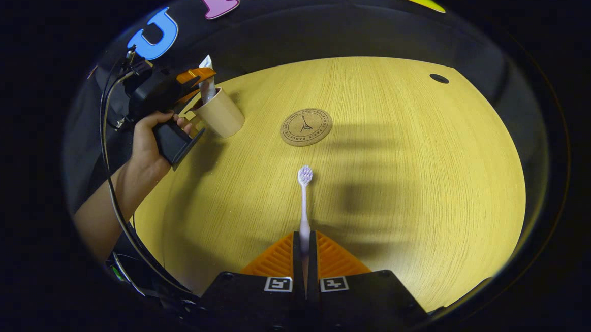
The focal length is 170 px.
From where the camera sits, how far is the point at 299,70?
41.1 centimetres

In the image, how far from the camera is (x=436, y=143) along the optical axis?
0.173m

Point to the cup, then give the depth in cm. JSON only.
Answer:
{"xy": [219, 112], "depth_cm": 27.4}

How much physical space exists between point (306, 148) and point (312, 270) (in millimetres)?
192

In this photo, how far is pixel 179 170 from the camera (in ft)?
1.097

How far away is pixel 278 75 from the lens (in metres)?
0.428

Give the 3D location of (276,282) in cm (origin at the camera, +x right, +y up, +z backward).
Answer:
(-1.0, -7.0, -6.5)

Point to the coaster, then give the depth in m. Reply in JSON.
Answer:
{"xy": [306, 127], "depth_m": 0.265}

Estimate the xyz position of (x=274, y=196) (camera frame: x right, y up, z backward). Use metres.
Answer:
(-0.029, -0.047, -0.217)

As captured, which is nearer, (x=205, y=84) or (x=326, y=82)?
(x=205, y=84)

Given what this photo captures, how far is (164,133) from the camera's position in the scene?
0.179 m

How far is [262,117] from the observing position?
0.325 meters

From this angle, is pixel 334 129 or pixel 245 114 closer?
pixel 334 129

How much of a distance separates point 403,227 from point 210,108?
14.24 inches

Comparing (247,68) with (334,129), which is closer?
(334,129)

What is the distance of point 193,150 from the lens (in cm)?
35.6

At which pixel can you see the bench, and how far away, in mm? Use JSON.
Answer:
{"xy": [404, 179], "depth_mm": 170}

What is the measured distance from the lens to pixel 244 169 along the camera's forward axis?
0.262 metres

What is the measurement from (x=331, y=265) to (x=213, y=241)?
199 mm

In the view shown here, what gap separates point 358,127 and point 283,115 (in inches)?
5.77

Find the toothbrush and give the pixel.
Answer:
(304, 195)
